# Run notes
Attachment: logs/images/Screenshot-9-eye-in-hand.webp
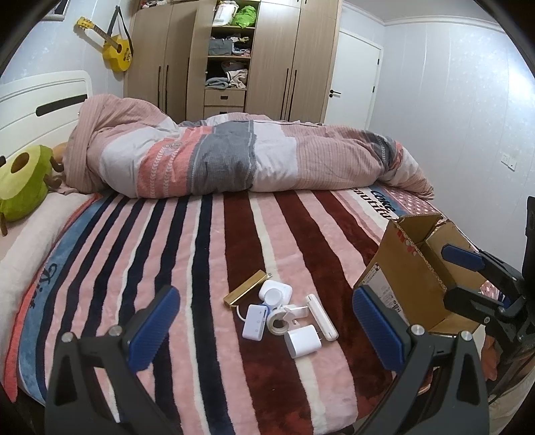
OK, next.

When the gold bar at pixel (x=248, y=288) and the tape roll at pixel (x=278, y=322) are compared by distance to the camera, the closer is the tape roll.
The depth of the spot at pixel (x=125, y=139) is 50 cm.
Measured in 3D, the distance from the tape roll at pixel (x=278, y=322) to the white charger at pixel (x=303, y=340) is 5 cm.
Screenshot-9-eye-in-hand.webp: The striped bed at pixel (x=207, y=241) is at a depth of 43 cm.
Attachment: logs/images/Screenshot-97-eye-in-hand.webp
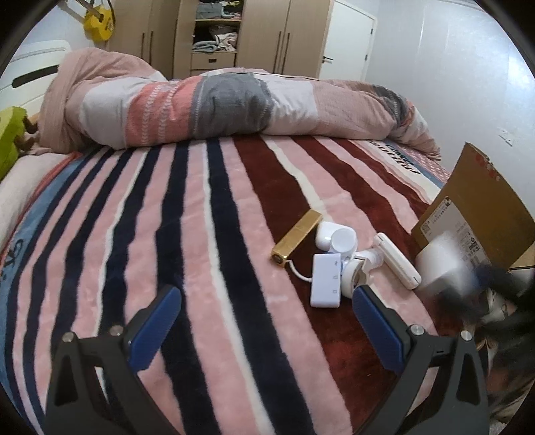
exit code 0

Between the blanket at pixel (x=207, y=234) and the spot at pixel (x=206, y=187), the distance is 10 cm.
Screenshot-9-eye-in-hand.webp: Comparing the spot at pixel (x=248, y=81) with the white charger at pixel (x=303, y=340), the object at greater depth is the spot at pixel (x=248, y=81).
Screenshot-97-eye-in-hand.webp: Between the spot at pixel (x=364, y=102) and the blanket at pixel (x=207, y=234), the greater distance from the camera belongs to the spot at pixel (x=364, y=102).
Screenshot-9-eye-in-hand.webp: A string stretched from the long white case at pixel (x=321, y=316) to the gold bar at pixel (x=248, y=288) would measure 13 cm.
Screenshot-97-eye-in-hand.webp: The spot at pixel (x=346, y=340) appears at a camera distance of 16 cm.
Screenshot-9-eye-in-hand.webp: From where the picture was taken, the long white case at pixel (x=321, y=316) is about 28 cm away.
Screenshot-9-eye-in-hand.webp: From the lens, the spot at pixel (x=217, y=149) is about 55 cm away.
